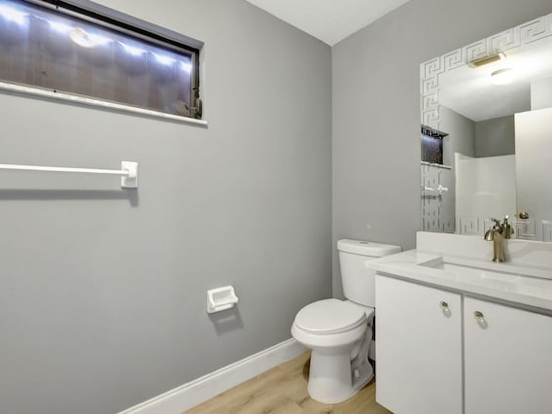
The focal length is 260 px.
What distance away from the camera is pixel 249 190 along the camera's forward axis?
164 cm

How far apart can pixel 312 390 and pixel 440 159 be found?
1520 mm

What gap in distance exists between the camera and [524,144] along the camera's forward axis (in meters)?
1.21

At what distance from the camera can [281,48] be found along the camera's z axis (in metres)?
1.79

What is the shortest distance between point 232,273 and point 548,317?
136cm

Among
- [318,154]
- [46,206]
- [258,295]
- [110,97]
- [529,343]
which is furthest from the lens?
[318,154]

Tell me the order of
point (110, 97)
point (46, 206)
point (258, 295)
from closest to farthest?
point (46, 206), point (110, 97), point (258, 295)

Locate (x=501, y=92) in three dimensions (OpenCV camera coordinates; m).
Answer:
(1.14, -0.57, 1.28)

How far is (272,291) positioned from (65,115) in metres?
1.43

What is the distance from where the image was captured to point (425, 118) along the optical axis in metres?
1.57

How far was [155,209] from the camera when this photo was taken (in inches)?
52.0

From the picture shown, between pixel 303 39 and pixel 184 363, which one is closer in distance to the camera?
pixel 184 363

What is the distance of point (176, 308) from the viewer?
4.52ft

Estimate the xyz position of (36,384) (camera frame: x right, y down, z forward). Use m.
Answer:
(-0.97, 0.71, 1.07)

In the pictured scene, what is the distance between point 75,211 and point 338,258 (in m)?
1.71

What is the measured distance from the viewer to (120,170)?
4.05 ft

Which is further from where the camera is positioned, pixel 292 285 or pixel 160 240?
pixel 292 285

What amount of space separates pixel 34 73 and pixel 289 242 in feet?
5.13

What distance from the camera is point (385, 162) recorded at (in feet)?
5.78

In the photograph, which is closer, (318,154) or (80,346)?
(80,346)

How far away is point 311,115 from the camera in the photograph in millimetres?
1966

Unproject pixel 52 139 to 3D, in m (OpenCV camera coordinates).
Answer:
(-0.93, -0.28, 1.10)

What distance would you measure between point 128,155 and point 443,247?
1.74 m
